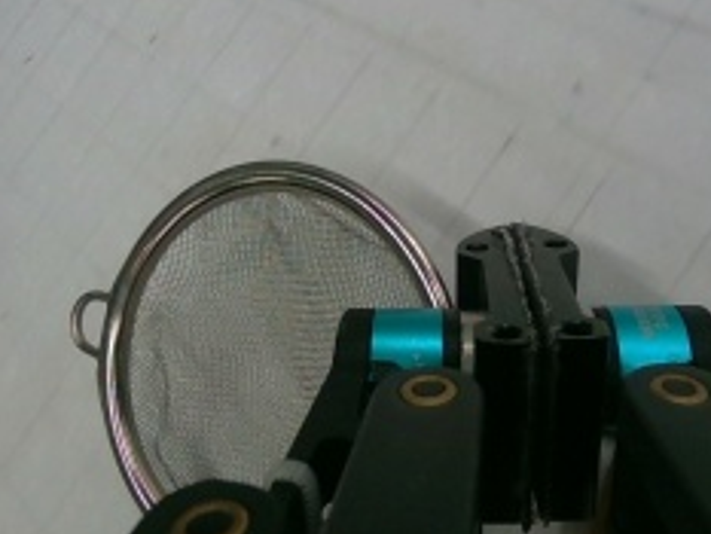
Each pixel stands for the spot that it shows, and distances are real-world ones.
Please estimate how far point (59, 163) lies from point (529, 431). 14.8 centimeters
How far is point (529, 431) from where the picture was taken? 7.4 centimeters
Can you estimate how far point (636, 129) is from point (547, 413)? 5.6 centimeters
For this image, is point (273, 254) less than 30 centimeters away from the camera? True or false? true
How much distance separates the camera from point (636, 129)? 10.5 centimeters
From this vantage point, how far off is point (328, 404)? 7.9 centimeters
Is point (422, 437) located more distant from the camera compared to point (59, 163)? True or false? false
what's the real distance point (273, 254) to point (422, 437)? 6.8 centimeters
